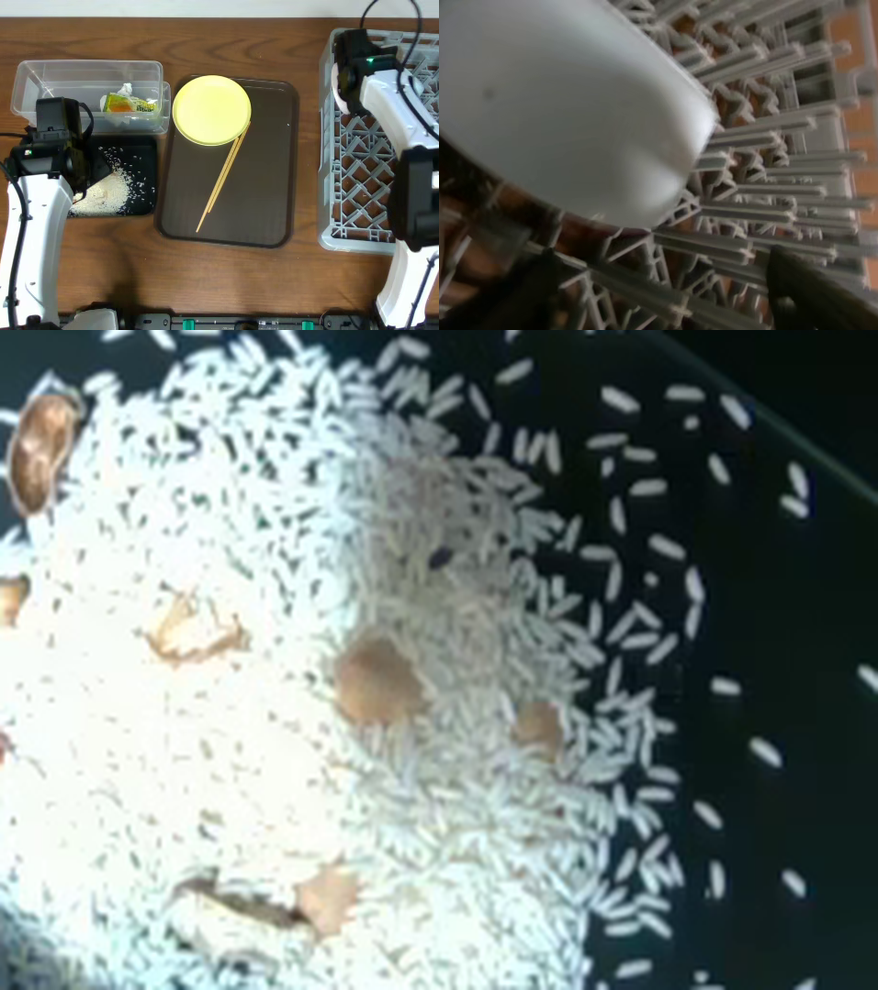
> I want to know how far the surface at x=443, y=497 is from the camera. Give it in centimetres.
23.0cm
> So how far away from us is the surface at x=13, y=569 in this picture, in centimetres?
22.2cm
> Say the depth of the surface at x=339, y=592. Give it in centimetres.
22.7cm
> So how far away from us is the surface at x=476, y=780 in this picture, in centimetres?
22.7cm
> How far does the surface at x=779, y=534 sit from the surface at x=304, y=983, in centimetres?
12.0cm
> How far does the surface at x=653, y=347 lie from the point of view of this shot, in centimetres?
23.6cm
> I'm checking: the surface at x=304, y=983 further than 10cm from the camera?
yep
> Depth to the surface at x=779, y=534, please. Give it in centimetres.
23.9cm
